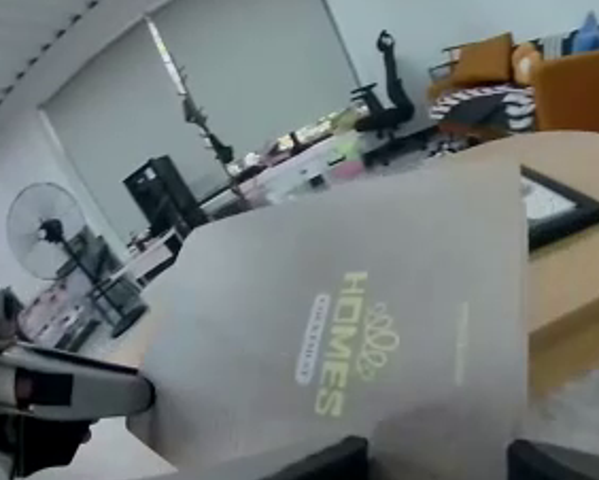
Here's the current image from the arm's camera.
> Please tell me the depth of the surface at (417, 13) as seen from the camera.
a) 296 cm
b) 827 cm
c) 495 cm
a
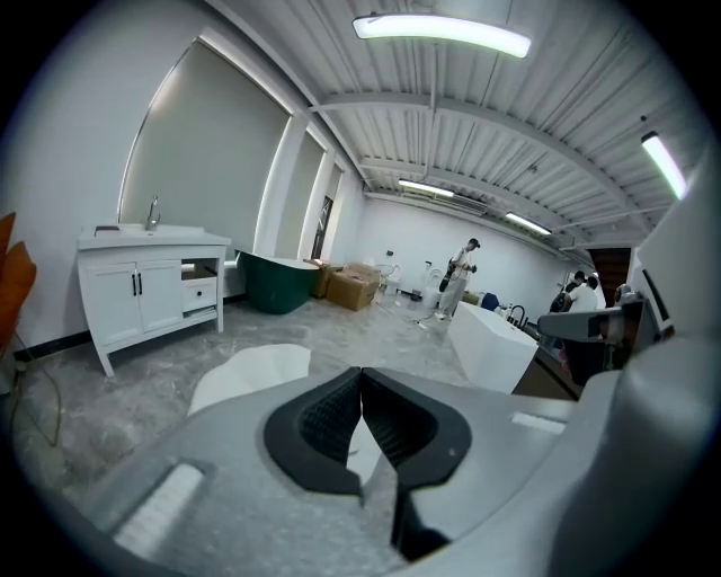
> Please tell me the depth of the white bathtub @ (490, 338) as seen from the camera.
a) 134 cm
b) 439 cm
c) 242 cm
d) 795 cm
a
